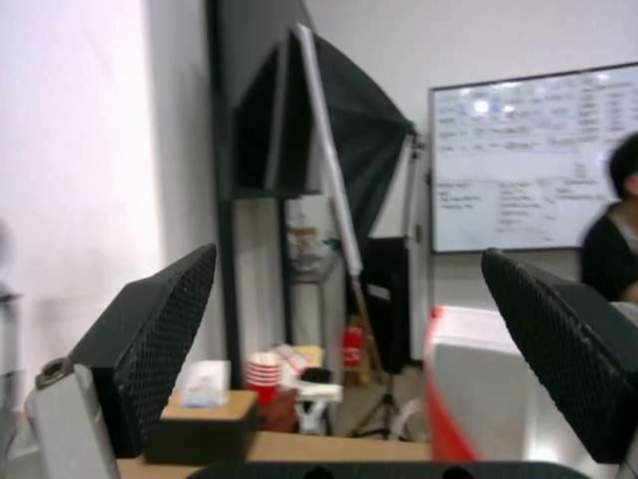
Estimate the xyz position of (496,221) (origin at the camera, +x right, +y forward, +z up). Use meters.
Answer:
(1.295, 2.328, 0.089)

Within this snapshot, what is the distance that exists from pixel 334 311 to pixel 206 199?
1.481 m

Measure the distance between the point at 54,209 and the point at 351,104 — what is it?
92.6 centimetres

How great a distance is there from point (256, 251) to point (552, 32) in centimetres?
244.5

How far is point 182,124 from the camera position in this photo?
32.32 inches

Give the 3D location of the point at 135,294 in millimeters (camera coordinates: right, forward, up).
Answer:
(-53, 92, -12)

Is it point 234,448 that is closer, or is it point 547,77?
point 234,448

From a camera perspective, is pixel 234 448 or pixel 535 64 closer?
pixel 234 448

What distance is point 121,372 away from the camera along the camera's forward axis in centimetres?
7.4

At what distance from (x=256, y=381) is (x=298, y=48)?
3.001 feet

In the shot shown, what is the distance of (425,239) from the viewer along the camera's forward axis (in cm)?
251.9

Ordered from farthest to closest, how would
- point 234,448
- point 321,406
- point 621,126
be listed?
point 621,126, point 321,406, point 234,448

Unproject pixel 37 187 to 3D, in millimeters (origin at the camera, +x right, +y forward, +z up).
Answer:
(-705, 800, 94)

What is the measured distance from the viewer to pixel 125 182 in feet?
2.458

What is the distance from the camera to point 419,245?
2533 millimetres

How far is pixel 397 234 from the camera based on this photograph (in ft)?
8.661

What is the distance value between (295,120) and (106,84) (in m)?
0.583

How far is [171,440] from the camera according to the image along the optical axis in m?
0.652

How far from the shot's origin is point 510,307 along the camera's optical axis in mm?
104

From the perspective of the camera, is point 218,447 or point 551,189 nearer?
point 218,447

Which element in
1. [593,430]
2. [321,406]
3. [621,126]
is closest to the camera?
[593,430]

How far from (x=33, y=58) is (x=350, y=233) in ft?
3.161

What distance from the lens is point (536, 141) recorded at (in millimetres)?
2233
